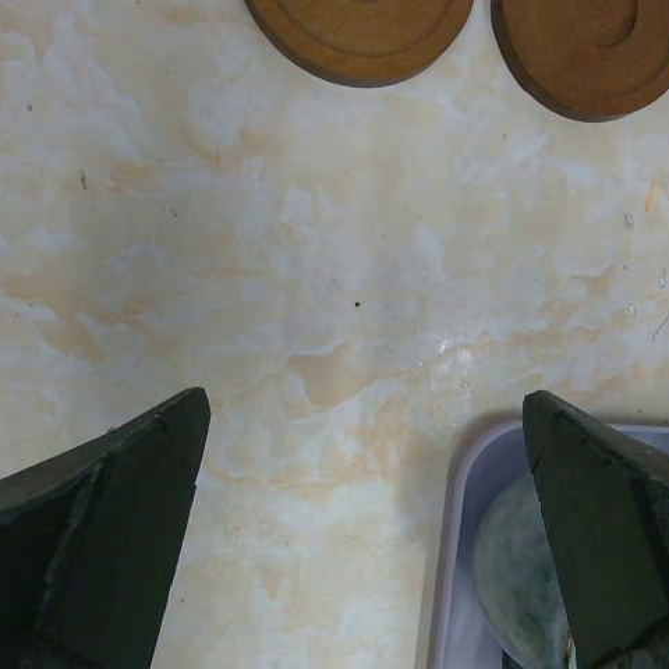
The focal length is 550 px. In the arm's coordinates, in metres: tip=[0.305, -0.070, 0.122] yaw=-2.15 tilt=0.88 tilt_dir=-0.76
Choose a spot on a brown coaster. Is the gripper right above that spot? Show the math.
Brown coaster: at (595, 59)
Spot straight below the gripper: (318, 374)
Gap right in the picture ≈ 0.136 m
Gap up in the picture ≈ 0.154 m
Picture right, in the arm's axes = (cos(yaw), sin(yaw)) = (cos(-2.15), sin(-2.15)) = (-0.547, -0.837)
Picture up, in the arm's axes = (-sin(yaw), cos(yaw)) = (0.837, -0.547)
Move = gap right * picture right + gap up * picture up = 0.136 * (-0.547, -0.837) + 0.154 * (0.837, -0.547) = (0.055, -0.198) m
Target = tip + move = (0.305, -0.070) + (0.055, -0.198) = (0.360, -0.268) m
Length of the move = sqrt(0.055^2 + (-0.198)^2) = 0.205 m
Lined up (within 0.02 m)? 0.205 >= 0.02, so no
